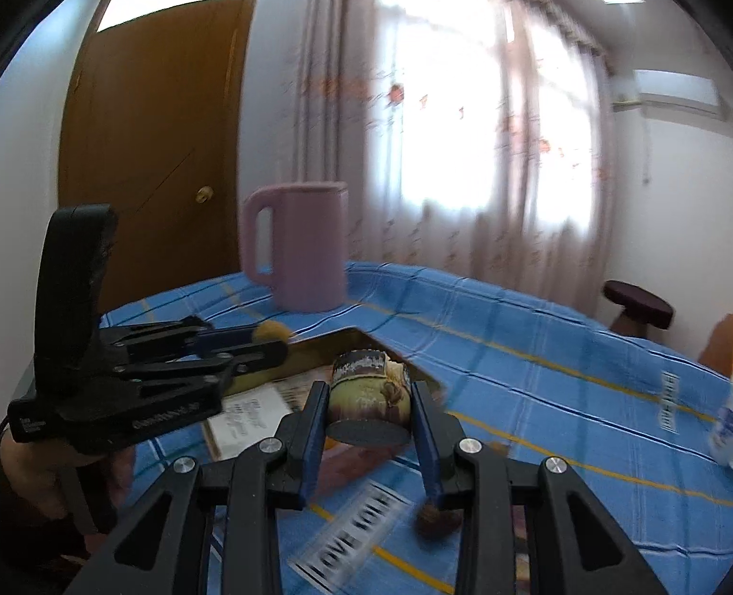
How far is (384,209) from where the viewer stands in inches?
44.55

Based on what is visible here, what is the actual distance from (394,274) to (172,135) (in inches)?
38.87

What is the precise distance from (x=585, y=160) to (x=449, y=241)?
1364 millimetres

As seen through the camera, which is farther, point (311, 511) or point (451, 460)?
point (311, 511)

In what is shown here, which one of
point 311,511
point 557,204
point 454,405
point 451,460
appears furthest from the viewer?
point 557,204

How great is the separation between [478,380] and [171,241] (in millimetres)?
1101

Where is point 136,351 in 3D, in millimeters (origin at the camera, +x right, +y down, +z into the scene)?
(-143, 31, 139)

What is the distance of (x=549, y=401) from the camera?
27.5cm

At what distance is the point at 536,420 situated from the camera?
0.25m

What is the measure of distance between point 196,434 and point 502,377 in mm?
344

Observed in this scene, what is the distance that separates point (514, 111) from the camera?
1105mm

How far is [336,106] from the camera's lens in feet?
3.05

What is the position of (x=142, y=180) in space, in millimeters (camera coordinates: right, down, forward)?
(-811, -442, 773)

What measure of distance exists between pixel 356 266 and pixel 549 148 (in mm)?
1545

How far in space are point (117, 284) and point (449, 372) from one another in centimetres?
116.5

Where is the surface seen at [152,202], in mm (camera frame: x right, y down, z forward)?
(-784, -363, 825)

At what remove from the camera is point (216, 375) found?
0.13 metres

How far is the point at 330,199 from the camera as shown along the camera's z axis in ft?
1.46

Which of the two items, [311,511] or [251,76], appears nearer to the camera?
[311,511]

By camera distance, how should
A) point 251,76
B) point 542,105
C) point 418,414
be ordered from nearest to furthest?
1. point 418,414
2. point 251,76
3. point 542,105

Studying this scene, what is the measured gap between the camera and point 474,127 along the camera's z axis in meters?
1.14

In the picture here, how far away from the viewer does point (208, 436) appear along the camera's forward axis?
0.19 meters

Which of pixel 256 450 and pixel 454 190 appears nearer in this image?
pixel 256 450
